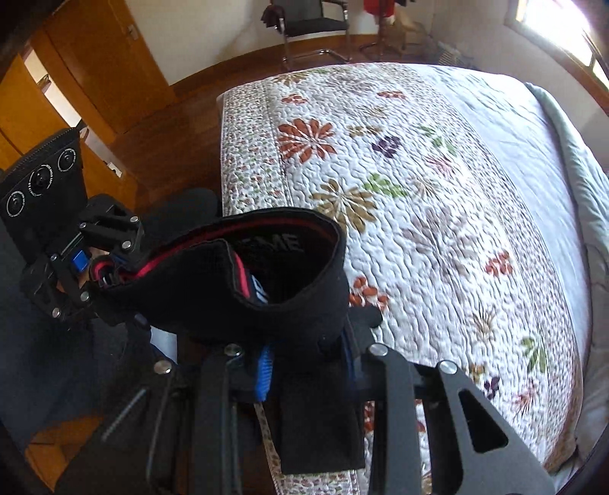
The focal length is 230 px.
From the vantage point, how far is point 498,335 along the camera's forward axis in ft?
1.06

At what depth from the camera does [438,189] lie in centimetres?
46.9

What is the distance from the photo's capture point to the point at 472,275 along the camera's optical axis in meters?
0.38

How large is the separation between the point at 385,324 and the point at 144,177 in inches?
71.30

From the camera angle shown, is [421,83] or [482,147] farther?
[421,83]

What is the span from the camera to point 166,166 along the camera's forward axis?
1.39 metres

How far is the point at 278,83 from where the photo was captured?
68.6 centimetres

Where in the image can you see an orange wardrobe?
(24, 104)

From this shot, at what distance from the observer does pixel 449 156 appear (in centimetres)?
50.8

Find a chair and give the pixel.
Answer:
(312, 26)

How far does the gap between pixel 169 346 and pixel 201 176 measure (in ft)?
3.59

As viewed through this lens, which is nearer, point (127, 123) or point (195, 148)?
point (195, 148)

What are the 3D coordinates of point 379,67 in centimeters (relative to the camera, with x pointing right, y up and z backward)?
(30.1, 74.0, -70.1)

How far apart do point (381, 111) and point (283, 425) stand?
2.615 feet

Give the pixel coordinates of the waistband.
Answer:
(266, 273)

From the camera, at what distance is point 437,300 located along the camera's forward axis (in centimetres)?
37.5

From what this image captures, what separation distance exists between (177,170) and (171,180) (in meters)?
0.09

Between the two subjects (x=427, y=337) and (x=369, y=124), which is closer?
(x=427, y=337)

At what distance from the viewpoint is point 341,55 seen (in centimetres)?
158.8

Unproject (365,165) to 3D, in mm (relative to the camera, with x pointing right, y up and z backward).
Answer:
(141, 199, -512)
